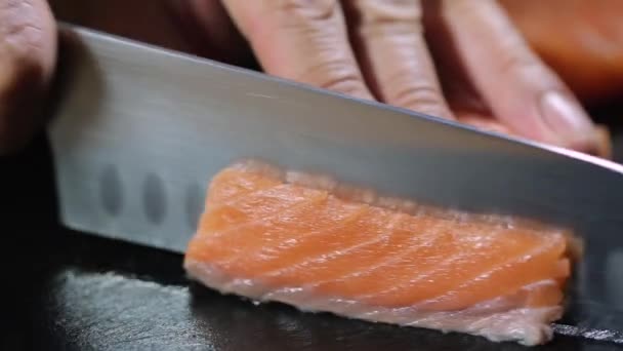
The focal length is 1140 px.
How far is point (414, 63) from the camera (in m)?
0.33
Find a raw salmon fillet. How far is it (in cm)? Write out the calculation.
Location: (378, 258)
Endpoints: (200, 224), (563, 288)
Span in pixels = √((563 - 200)² + (288 - 224)²) = 369 px
Actual span ≈ 9.2 cm
Depth = focal length · actual span / span in pixels = 1140 · 9.2 / 369 = 28.4 cm
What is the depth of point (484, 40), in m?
0.36
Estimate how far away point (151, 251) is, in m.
0.31
